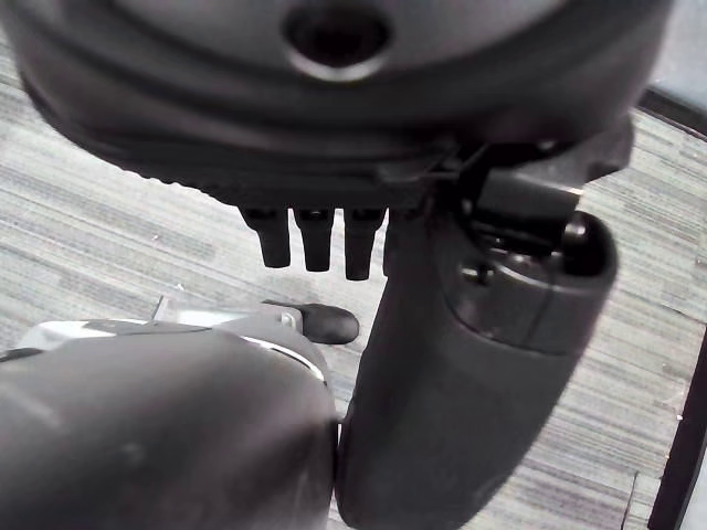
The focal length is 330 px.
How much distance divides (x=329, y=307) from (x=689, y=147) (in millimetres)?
879

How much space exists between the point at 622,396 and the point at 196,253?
900 millimetres

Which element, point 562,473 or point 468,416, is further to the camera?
point 562,473

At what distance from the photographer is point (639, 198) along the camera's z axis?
0.709 m

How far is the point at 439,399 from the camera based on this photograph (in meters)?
0.064

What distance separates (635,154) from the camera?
0.717m

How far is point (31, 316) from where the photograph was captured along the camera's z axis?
619 millimetres

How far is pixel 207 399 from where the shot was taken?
0.277 ft

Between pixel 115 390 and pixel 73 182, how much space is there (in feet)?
2.597

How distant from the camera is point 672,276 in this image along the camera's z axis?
2.293ft

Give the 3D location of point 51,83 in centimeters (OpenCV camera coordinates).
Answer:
(-4.4, -2.8, 4.7)

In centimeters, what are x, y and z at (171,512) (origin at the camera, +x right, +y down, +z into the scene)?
(-3.4, 4.3, 6.1)

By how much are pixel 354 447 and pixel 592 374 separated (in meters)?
0.770

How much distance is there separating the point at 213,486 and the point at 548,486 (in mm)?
792

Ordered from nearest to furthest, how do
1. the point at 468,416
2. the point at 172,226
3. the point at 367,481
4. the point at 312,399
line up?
the point at 468,416
the point at 367,481
the point at 312,399
the point at 172,226

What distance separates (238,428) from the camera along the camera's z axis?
8.4cm

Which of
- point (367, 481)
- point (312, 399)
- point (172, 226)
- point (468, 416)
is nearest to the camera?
point (468, 416)

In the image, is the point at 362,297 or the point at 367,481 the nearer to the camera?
the point at 367,481

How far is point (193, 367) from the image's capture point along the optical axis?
92 mm

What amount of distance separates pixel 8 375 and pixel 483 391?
0.098 m

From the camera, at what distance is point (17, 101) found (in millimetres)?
659

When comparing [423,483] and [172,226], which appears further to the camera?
[172,226]

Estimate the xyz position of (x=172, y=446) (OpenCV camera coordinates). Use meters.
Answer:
(-0.038, 0.036, 0.070)
